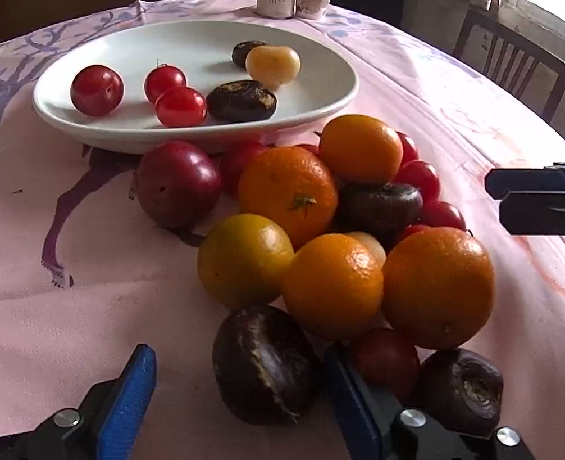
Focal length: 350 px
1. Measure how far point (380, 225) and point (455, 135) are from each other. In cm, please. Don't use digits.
Twenty centimetres
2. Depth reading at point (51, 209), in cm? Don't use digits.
Sixteen centimetres
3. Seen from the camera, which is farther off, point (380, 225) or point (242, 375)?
Point (380, 225)
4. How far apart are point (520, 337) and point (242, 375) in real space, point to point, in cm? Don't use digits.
Fourteen centimetres
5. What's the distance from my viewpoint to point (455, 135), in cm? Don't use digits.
Twenty-eight centimetres
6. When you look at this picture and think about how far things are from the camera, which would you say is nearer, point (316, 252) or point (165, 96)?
Point (316, 252)
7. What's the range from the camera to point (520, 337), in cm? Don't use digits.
Fourteen centimetres
